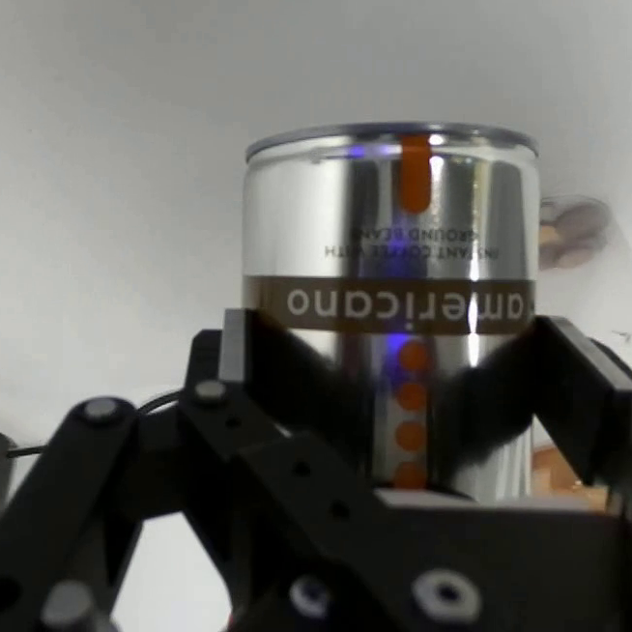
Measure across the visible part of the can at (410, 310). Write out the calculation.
Real size ≈ 6.6 cm
Endpoints: (246, 307), (533, 313)
Apparent size = √((533 − 246)² + (313 − 307)²) = 287 px
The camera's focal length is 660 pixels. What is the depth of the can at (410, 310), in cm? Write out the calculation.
Distance = focal length × real size ÷ apparent size = 660 × 6.6 ÷ 287 = 15.2 cm
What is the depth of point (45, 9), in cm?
24.9
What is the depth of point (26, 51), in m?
0.265
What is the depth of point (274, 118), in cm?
29.3
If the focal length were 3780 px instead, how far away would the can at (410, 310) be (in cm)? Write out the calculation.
Distance = focal length × real size ÷ apparent size = 3780 × 6.6 ÷ 287 = 86.9 cm
